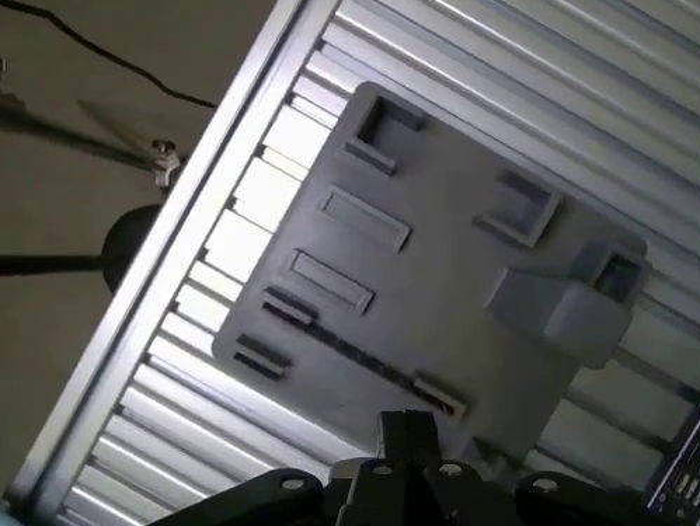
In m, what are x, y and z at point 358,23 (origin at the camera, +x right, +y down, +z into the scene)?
(0.006, -0.157, 0.360)

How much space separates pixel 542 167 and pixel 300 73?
0.559 feet

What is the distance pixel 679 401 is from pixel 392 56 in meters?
0.299

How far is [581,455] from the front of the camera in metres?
0.368

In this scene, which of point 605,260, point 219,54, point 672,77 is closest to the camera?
point 605,260

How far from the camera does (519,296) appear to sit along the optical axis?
298 millimetres

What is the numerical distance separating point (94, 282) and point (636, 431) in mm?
1068

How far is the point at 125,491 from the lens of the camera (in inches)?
14.82

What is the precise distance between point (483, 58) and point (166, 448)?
0.334 m

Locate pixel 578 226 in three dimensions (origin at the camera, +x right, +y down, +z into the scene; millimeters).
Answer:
(148, -24, 355)

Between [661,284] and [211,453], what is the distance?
32.1cm

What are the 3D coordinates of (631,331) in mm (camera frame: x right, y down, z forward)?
(188, 46, 363)

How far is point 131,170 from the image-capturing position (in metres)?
1.148

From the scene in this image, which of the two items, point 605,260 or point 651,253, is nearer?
point 605,260

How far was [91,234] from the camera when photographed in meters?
1.155

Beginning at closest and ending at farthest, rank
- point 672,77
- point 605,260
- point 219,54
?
point 605,260
point 672,77
point 219,54

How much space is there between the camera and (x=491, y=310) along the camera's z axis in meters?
0.348

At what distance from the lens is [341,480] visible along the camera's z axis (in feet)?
0.414

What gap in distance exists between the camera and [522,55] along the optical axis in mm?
358

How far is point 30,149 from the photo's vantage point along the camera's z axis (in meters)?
1.157

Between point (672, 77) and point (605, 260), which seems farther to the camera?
point (672, 77)

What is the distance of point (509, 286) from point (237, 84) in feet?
0.711

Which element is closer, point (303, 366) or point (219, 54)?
point (303, 366)
